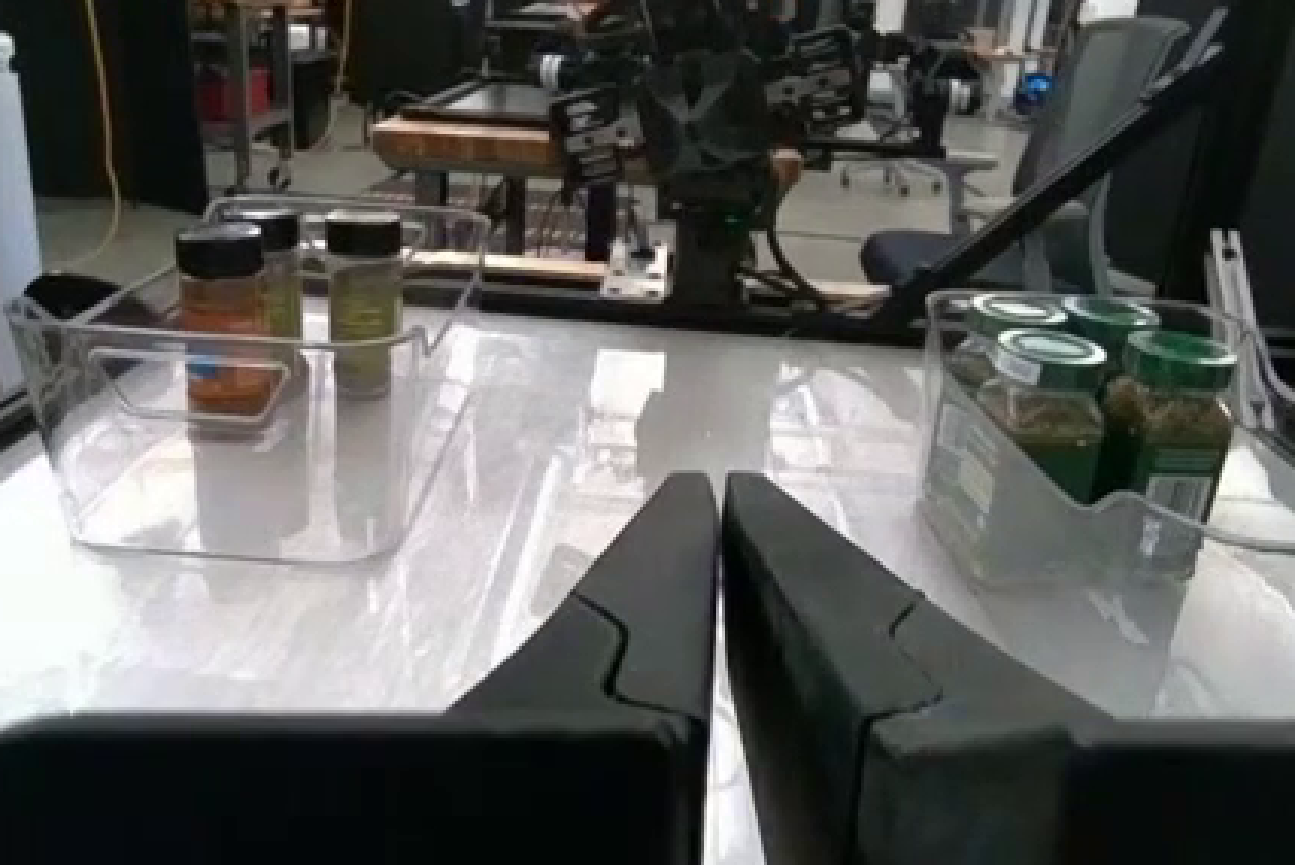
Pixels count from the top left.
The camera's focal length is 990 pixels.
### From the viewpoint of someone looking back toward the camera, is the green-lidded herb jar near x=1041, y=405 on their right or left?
left

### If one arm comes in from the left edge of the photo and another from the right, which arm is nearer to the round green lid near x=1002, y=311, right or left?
right

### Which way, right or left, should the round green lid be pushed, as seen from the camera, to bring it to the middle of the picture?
left

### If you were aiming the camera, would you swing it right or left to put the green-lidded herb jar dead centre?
right

